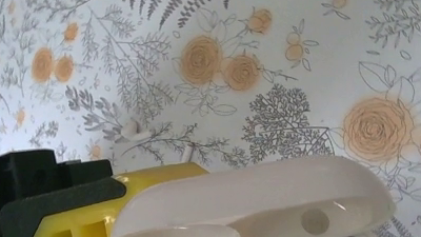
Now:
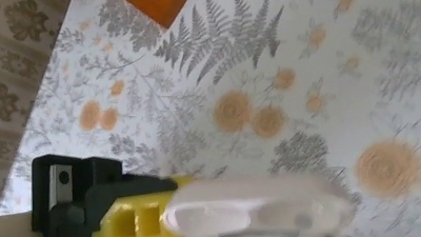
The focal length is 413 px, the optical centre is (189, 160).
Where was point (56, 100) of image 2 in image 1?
[4, 47]
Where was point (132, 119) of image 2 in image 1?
[89, 69]
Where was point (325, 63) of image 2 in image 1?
[308, 2]
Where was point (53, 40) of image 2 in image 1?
out of view
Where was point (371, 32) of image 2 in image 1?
out of view
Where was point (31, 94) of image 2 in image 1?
out of view
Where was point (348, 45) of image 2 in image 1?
out of view
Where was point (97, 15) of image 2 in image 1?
out of view
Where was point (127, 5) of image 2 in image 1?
out of view
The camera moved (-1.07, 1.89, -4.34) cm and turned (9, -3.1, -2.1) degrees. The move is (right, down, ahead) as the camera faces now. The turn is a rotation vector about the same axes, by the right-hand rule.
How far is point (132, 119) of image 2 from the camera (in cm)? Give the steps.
Match in image 1: (89, 69)
Lens distortion: small
Corrected for the turn = (89, 69) rotated by (-9, 3.1, 2.1) degrees = (116, 133)
Shift in x = 116 - 132 = -16 px
Pixels from centre = 116 - 189 = -73 px
Depth = (focal length · move right - pixels from centre · move ahead) / shift = (413 · (-1.07) - (-73) · (-4.34)) / (-16) = (-441.91 - 316.82) / (-16) = -758.73 / (-16) = 47.4 cm
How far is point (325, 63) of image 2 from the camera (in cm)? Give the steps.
Match in image 1: (308, 2)
Lens distortion: small
Corrected for the turn = (308, 2) rotated by (-9, 3.1, 2.1) degrees = (331, 75)
Shift in y = 75 - 63 = 12 px
Pixels from centre = 75 - 160 = -85 px
Depth = (focal length · move down - pixels from centre · move ahead) / shift = (413 · 1.89 - (-85) · (-4.34)) / 12 = (780.57 - 368.9) / 12 = 411.67 / 12 = 34.3 cm
